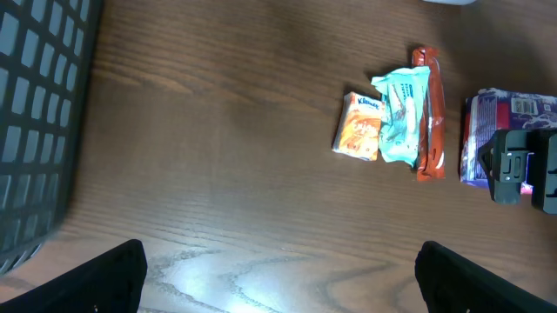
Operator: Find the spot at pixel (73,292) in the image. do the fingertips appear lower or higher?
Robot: higher
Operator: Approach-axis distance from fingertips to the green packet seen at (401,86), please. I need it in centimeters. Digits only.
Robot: 26.8
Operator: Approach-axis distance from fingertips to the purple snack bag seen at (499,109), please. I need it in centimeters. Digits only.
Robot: 26.4
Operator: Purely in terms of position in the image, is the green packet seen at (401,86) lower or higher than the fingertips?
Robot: higher
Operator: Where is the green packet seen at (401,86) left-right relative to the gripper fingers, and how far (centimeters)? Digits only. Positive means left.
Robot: -14.4
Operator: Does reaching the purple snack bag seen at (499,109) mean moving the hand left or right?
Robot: right
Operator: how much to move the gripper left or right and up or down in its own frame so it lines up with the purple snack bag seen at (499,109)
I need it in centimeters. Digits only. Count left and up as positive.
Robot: -26.9, -2.6
